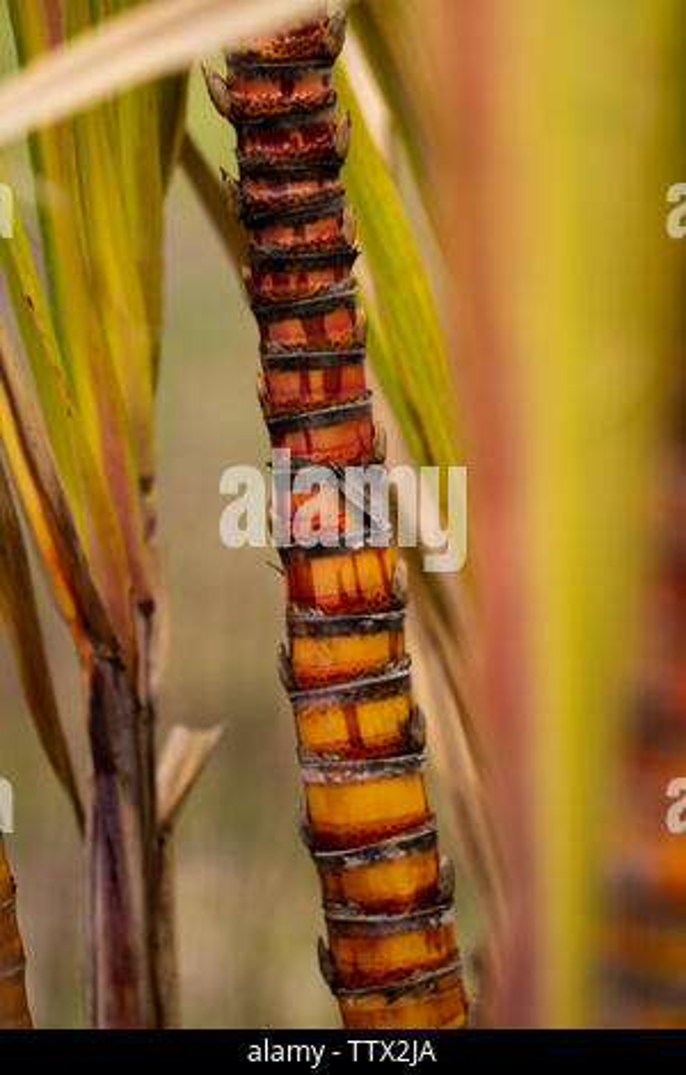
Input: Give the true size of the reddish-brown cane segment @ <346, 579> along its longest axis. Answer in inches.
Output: 11.1 inches.
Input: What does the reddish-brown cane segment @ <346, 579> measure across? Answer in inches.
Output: 1.2 inches.
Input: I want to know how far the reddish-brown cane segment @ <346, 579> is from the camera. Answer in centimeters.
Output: 54.2 centimeters.
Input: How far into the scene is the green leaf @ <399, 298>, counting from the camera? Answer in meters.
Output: 0.600 meters.
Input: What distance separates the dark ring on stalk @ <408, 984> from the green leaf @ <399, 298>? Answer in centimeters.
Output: 20.9 centimeters.
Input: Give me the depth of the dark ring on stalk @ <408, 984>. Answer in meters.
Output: 0.559 meters.
